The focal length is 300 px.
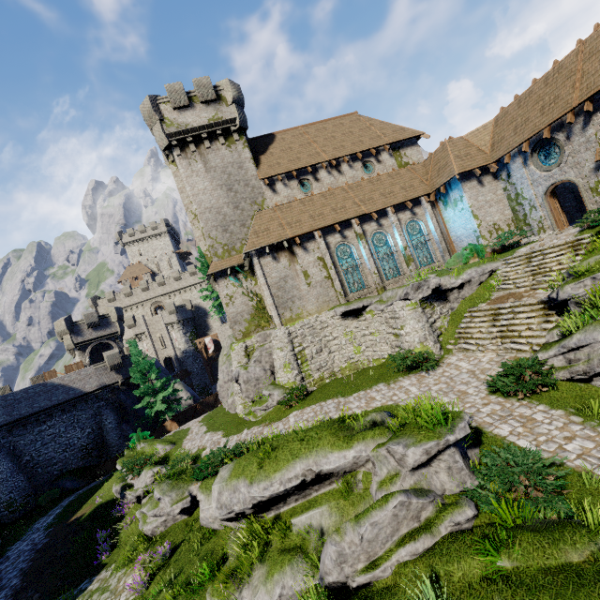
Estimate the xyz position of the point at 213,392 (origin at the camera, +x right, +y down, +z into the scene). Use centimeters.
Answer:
(-1482, 1579, 5128)

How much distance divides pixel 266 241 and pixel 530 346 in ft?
51.8

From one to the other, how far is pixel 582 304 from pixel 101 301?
6366 cm

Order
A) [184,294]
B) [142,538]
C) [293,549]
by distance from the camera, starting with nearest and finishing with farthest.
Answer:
1. [293,549]
2. [142,538]
3. [184,294]

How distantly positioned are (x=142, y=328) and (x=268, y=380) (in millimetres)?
39339

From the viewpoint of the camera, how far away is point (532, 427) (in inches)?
347

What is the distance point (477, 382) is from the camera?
12.3 metres

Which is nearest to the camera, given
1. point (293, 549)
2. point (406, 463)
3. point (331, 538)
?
point (331, 538)

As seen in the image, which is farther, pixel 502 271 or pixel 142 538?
pixel 502 271

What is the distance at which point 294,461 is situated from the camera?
31.7 feet

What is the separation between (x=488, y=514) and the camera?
21.6ft

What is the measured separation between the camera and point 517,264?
17.2m

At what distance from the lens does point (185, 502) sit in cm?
1362

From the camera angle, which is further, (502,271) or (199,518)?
(502,271)

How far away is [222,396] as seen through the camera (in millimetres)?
26812

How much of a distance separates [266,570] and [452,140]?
27290 millimetres

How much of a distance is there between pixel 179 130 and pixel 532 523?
28.4 metres

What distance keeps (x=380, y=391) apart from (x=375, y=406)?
1451 mm

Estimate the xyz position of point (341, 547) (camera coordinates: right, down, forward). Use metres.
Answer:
(0.90, 5.35, 6.50)

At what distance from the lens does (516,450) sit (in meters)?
7.22

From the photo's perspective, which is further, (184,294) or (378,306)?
(184,294)

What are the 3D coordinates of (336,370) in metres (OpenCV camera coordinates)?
(2.42, 4.75, 20.12)

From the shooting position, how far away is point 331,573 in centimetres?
654
